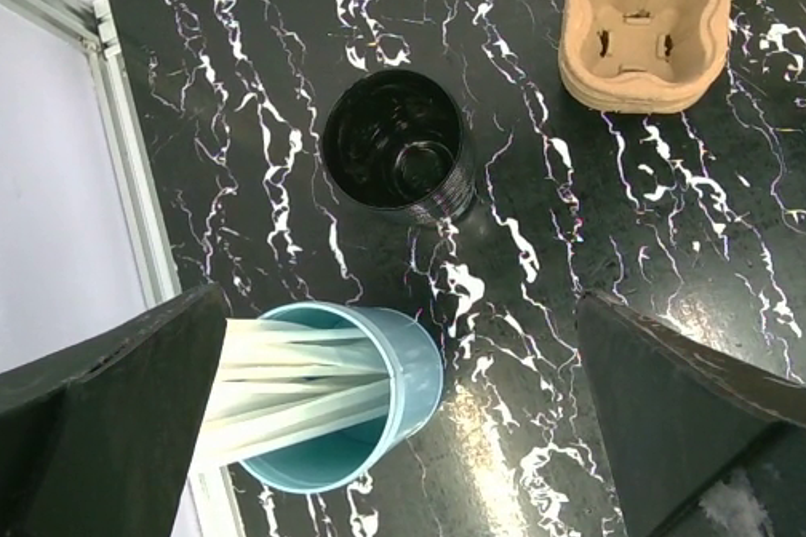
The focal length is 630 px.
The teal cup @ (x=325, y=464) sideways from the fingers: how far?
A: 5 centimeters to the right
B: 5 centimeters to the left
B
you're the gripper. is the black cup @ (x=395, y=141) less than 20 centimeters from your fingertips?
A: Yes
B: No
B
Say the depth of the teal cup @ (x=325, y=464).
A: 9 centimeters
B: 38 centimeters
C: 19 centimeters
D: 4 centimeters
B
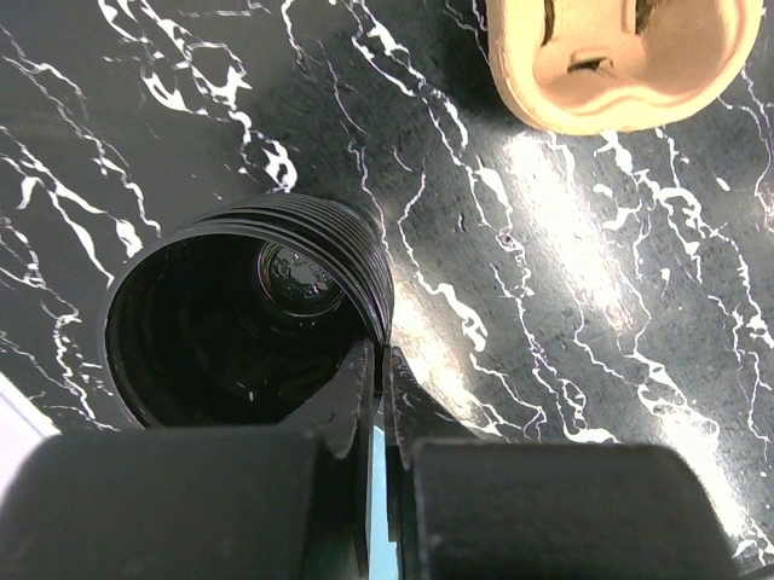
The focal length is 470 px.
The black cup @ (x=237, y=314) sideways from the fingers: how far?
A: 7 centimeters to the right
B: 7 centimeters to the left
B
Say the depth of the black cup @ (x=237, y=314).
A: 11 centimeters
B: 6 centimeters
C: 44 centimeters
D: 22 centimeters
D
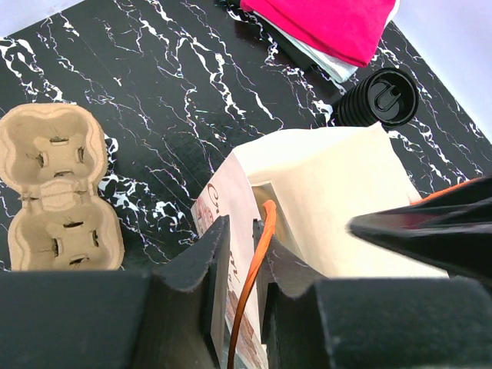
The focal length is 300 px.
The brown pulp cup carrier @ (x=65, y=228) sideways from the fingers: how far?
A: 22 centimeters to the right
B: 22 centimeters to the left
B
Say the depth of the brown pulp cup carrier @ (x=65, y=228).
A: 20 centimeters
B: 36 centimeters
B
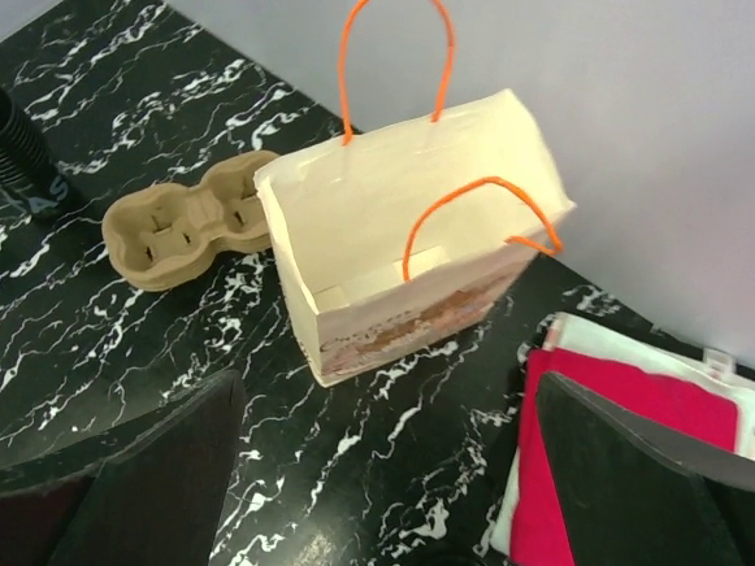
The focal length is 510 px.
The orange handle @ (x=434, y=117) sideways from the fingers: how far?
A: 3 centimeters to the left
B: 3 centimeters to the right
B
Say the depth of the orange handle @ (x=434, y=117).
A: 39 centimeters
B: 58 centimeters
A
